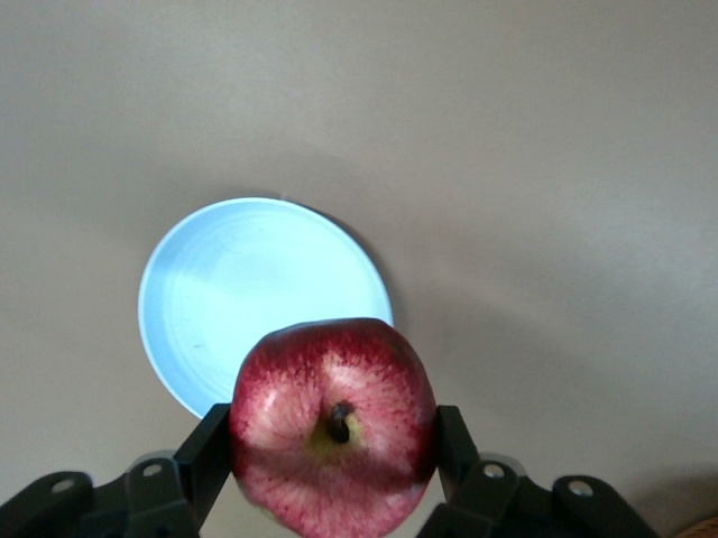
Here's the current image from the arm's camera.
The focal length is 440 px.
Operator: What distance separates point (288, 58) from point (498, 408)? I need it in cm. Reply in plain English.
Robot: A straight line from point (288, 58) to point (498, 408) would be 31.7 centimeters long.
Operator: What distance separates point (670, 213) from point (670, 65)? I need it in cm. Reply in plain English.
Robot: A straight line from point (670, 213) to point (670, 65) would be 10.0 centimeters long.
Operator: What distance separates point (313, 289) from point (381, 131)? I need it in cm. Reply in plain English.
Robot: A straight line from point (313, 289) to point (381, 131) would be 13.0 centimeters long.
Operator: I need to know if point (583, 425) is closer than 20 centimeters to the camera.
Robot: no
Operator: What distance separates point (670, 65) from the camera? I need it in cm. Reply in plain English.
Robot: Point (670, 65) is at a depth of 28.8 centimeters.
Operator: Check: point (313, 289) nearer than 62 centimeters to camera?
Robot: yes
Operator: distance from camera to point (498, 408)? I need it in cm. Reply in plain English.
Robot: In this image, the depth of point (498, 408) is roughly 36.0 centimeters.
